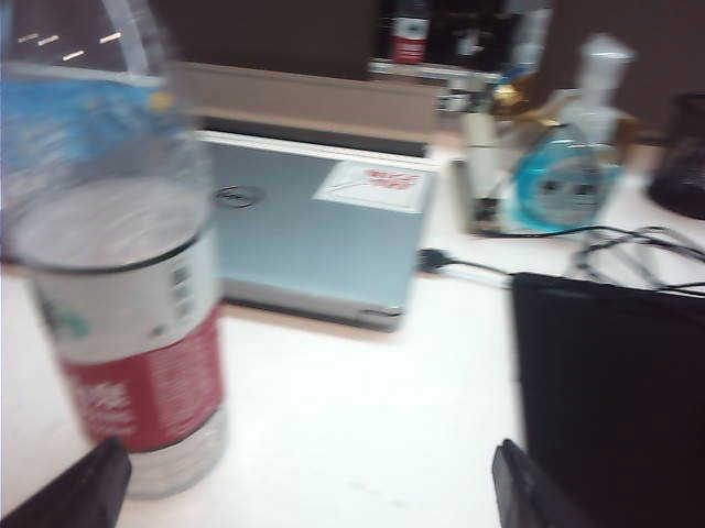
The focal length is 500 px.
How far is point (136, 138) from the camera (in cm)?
13.7
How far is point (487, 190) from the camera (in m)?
0.427
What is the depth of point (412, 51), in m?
1.063
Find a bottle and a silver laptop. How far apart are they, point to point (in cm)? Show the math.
Bottle: pixel (108, 226), depth ≈ 14.4 cm
Silver laptop: pixel (322, 222), depth ≈ 39.2 cm
Gap in the image plane ≈ 4.8 cm
Depth gap = 39.2 - 14.4 = 24.8 cm
Total distance = √(gap in the image plane² + depth gap²) = √(4.8² + 24.8²) = 25.3 cm
